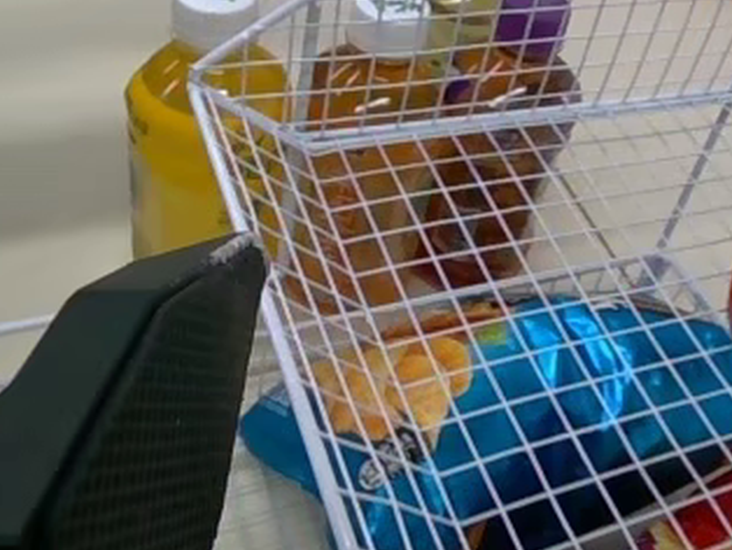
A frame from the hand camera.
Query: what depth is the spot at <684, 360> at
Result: approximately 11.8 in
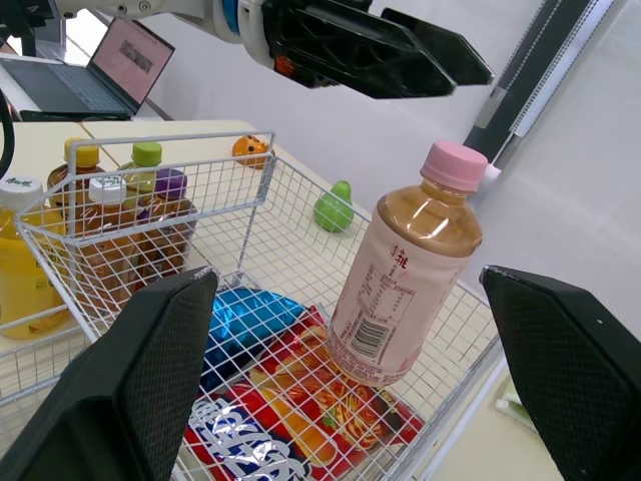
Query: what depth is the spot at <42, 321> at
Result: approximately 13.4 in
